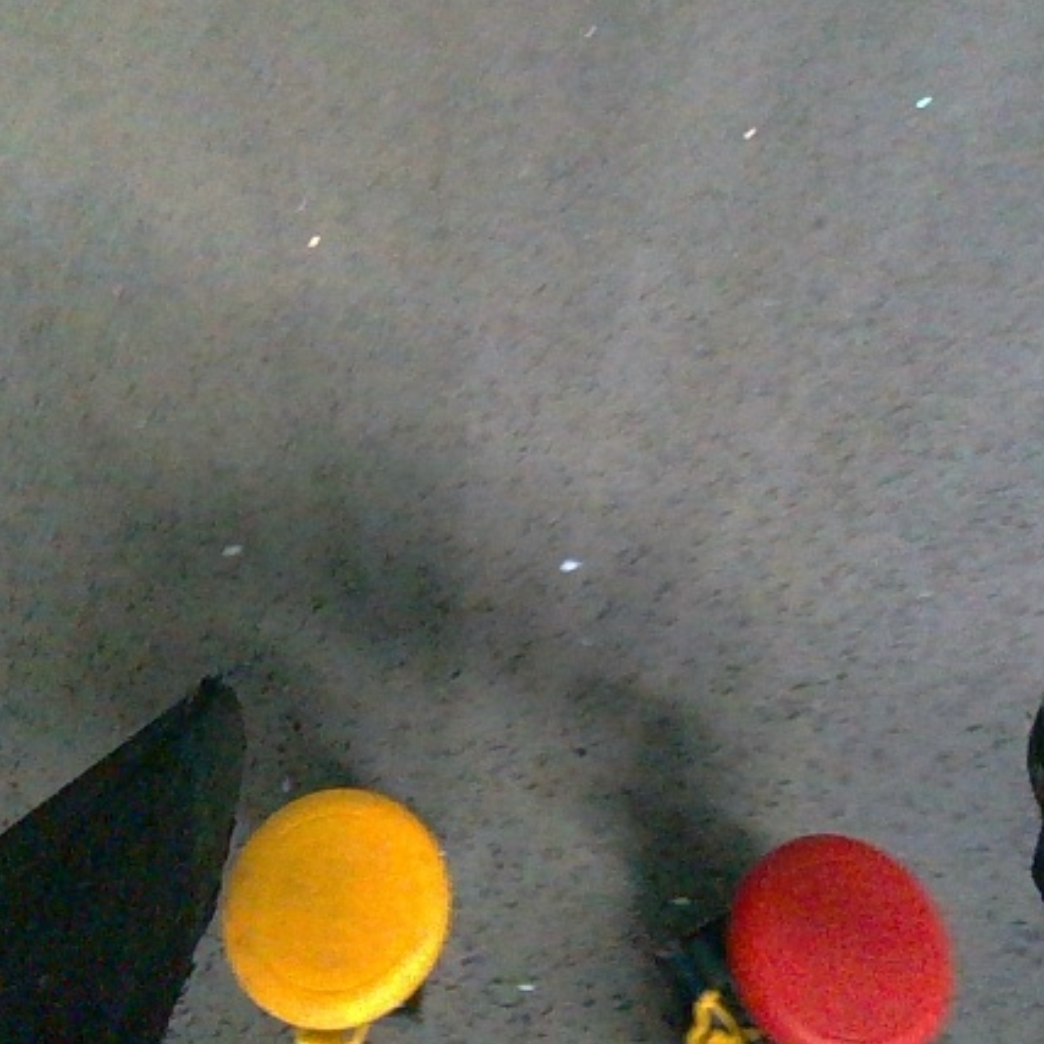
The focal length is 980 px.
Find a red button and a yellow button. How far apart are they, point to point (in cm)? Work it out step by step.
Red button: pixel (839, 954), depth ≈ 16.0 cm
Yellow button: pixel (338, 910), depth ≈ 15.7 cm
Gap across the image ≈ 8.2 cm
Depth gap = 16.0 - 15.7 = 0.3 cm
Straight-line distance = √(gap across the image² + depth gap²) = √(8.2² + 0.3²) = 8.2 cm
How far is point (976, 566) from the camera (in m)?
0.280
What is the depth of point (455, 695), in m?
0.254
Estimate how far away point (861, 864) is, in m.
0.169
